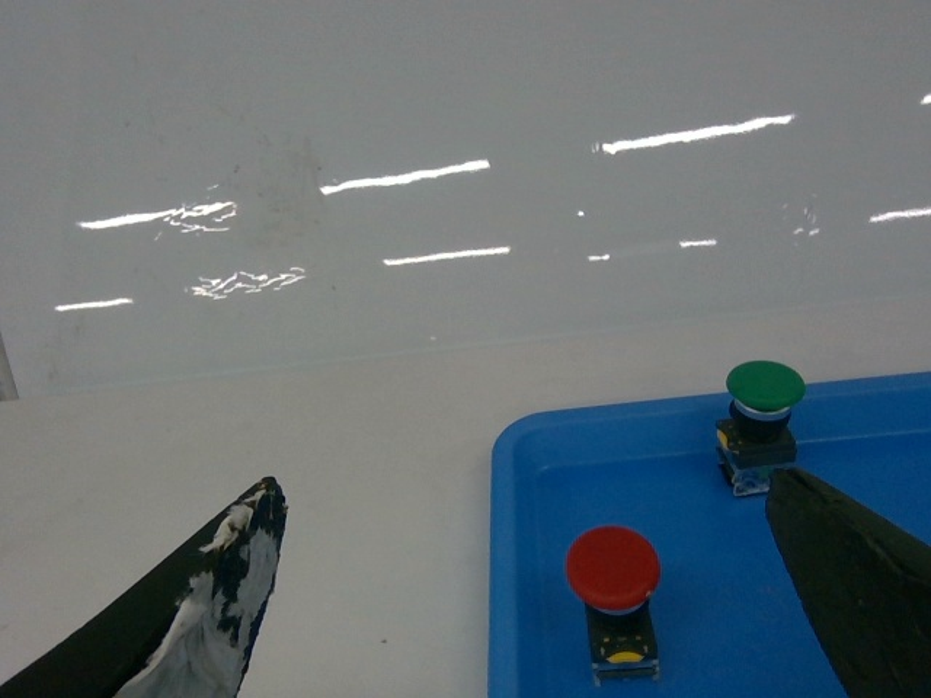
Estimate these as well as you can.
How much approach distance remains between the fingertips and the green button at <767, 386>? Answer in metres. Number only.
0.182
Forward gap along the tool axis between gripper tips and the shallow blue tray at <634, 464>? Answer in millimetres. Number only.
213
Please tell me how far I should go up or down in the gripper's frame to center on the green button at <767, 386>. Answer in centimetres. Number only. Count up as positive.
-9.9
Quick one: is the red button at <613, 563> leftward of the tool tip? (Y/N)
N
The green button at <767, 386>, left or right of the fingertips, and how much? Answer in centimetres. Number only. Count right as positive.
14.6
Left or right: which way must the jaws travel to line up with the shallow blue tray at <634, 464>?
right
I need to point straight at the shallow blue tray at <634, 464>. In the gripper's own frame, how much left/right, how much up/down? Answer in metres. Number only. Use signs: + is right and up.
0.094, -0.179
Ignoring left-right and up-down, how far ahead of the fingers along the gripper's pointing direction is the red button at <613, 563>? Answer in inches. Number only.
3.4
